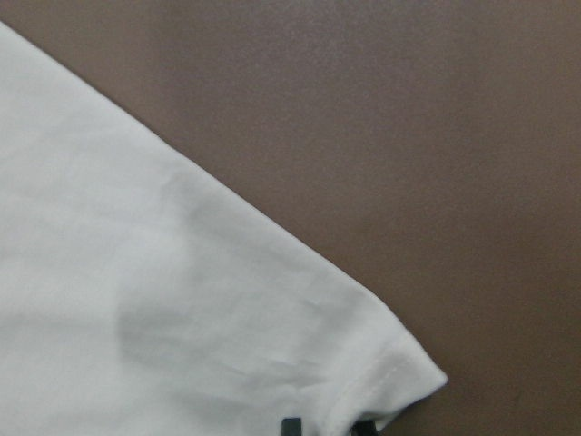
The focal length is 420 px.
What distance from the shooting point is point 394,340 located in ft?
0.483

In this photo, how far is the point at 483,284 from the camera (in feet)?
0.506

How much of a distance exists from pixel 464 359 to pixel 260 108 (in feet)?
0.390

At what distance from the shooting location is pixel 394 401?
146mm

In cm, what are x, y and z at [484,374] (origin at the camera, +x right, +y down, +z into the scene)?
(7.1, 5.8, 15.5)

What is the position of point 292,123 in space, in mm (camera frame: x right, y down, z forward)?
(0, -34, 154)

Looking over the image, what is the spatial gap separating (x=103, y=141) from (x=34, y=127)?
0.085ft

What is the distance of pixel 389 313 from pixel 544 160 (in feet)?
0.262

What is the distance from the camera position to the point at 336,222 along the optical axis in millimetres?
154

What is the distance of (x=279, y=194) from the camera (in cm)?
15.5

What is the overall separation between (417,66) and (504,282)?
8.5 cm

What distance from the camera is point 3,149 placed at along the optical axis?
0.500 ft

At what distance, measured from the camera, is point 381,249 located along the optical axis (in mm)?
154

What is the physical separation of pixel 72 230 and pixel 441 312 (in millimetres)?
138

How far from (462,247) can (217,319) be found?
0.306 ft

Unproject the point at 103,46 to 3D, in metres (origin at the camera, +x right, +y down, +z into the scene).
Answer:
(-0.069, -0.062, 0.154)

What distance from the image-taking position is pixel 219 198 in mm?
152

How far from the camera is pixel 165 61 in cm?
15.4
